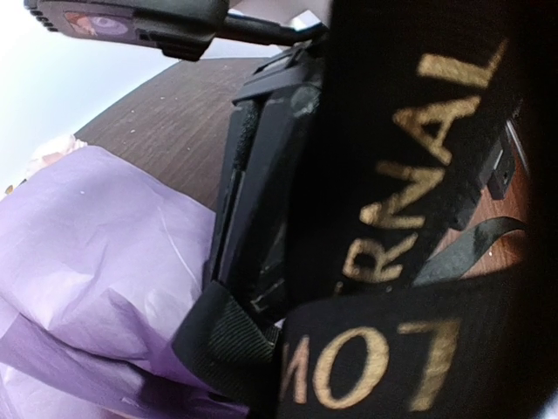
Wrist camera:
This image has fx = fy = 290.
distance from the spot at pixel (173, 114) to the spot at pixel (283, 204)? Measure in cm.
about 41.2 centimetres
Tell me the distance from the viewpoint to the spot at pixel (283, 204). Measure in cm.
about 7.3 centimetres
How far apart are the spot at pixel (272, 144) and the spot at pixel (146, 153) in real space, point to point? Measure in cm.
about 32.7 centimetres
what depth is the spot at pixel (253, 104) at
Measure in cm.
about 9.9 centimetres
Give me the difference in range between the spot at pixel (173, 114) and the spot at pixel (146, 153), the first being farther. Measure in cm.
about 7.0 centimetres
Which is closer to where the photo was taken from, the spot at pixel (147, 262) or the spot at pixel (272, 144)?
the spot at pixel (272, 144)
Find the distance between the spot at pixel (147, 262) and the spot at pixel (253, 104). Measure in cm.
about 7.6 centimetres
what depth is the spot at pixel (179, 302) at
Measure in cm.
about 10.3 centimetres
